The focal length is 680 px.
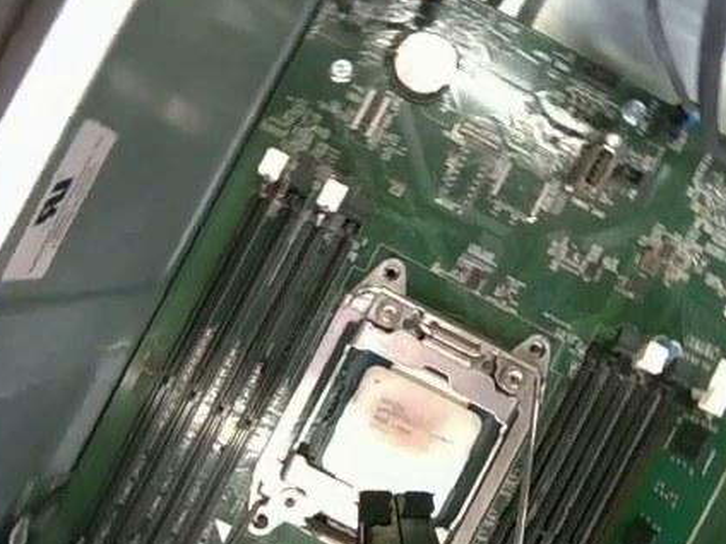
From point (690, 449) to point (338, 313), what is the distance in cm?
11.9

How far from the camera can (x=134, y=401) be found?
223 millimetres

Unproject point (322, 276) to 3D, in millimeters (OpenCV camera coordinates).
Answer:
(-13, 1, 225)

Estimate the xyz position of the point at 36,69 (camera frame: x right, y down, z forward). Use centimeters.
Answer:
(-3.7, -2.3, 7.6)

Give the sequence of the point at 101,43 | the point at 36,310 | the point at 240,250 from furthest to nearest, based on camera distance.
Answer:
the point at 240,250
the point at 36,310
the point at 101,43

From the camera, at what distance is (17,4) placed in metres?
0.076

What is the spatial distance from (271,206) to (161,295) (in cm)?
4.7

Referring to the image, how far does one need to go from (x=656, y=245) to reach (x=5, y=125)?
0.695 feet

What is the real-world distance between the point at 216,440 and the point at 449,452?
0.077 meters

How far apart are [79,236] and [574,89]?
0.564 feet

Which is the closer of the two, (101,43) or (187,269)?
(101,43)

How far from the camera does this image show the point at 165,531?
224 millimetres

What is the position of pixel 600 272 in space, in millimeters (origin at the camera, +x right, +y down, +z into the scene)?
(81, 0, 233)

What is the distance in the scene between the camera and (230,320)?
224 mm

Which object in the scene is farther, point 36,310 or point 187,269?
point 187,269

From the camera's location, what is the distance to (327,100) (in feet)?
0.744

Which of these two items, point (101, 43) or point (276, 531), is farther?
point (276, 531)

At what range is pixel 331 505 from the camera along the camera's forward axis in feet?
0.729

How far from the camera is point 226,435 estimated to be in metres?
0.225

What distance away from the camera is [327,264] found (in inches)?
8.85

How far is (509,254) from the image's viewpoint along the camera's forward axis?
0.757 ft

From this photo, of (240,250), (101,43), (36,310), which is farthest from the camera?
(240,250)

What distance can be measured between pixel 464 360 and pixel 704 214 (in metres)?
0.098
